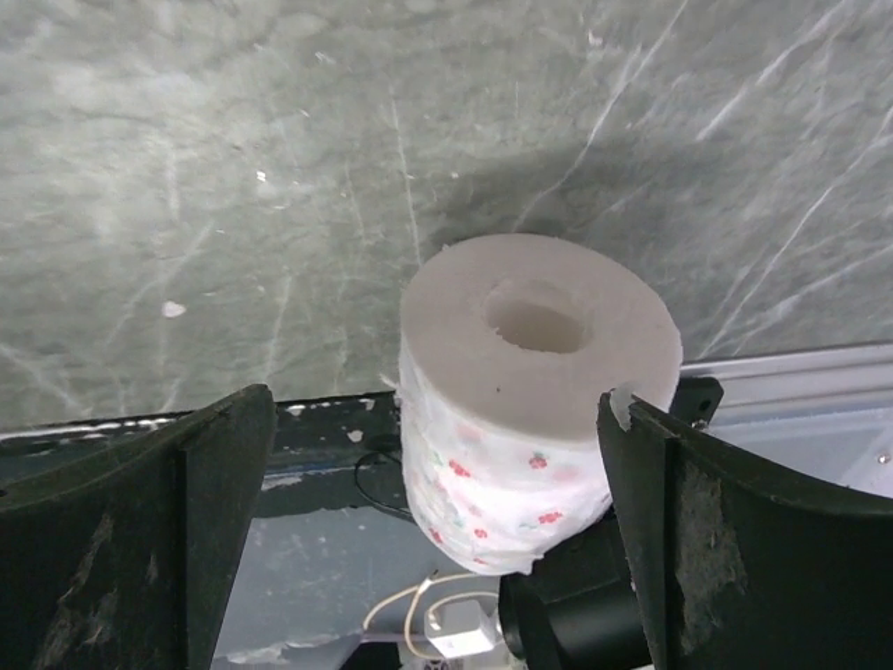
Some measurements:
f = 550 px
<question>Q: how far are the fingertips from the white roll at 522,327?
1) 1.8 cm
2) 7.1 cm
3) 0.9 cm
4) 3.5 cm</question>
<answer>2)</answer>
